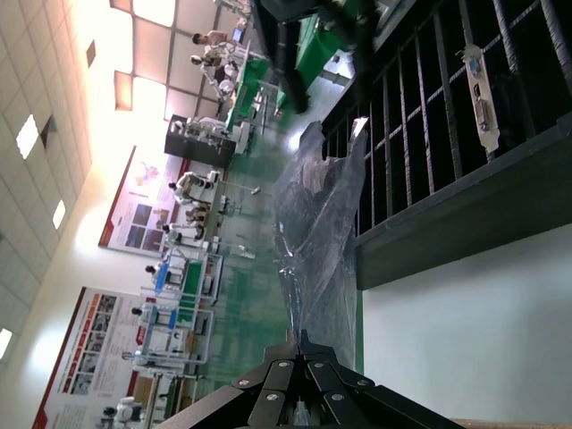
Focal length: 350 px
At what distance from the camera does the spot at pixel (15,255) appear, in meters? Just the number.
5.57

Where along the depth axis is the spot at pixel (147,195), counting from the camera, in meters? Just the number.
8.09

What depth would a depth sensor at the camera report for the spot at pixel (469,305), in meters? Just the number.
0.46

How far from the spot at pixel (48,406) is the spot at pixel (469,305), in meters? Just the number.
7.91

